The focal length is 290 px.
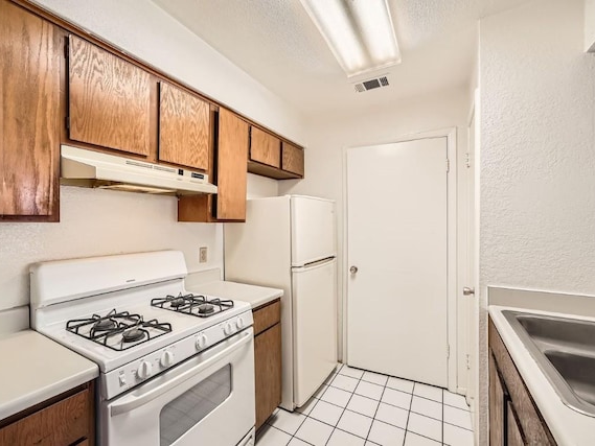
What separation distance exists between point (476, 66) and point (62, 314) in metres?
2.53

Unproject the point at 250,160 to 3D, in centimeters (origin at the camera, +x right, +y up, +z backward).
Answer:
(-35, 46, -214)

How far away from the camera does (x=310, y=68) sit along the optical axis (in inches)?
77.5

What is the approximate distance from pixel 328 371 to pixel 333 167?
1.79m

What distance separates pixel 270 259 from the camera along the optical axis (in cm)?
208

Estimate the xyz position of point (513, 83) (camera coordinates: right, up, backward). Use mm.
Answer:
(1040, 675, -1454)

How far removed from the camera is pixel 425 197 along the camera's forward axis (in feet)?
7.87

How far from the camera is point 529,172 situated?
56.3 inches

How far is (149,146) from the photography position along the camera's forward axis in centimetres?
141

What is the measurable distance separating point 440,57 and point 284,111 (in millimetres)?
1208

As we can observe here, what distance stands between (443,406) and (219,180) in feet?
7.29

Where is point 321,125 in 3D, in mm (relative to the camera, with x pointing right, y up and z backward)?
(226, 943, -2851)

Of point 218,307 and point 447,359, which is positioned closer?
point 218,307

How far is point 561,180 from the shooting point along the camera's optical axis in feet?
4.53

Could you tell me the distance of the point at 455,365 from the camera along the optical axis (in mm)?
2320

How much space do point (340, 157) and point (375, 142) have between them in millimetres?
339

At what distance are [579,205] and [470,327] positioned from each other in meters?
1.10

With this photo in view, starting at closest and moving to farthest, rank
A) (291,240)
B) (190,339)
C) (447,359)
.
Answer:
(190,339), (291,240), (447,359)

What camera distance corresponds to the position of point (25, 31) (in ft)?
3.26

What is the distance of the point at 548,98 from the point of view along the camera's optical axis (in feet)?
4.58

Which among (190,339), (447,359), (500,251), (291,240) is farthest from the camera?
(447,359)

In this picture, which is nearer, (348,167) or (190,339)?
(190,339)

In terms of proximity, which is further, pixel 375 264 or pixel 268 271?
pixel 375 264
